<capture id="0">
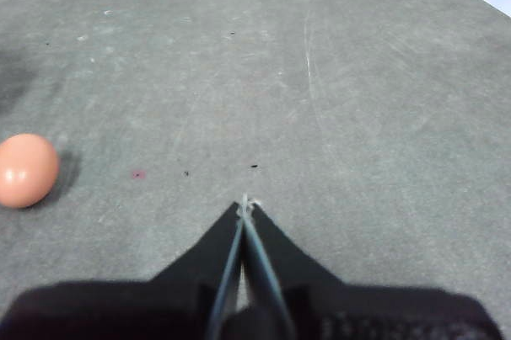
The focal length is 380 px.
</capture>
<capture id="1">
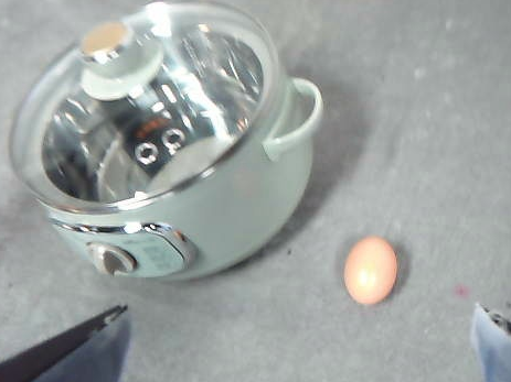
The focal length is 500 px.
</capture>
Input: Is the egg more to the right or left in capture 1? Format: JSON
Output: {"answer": "right"}
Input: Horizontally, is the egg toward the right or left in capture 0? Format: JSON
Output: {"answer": "left"}
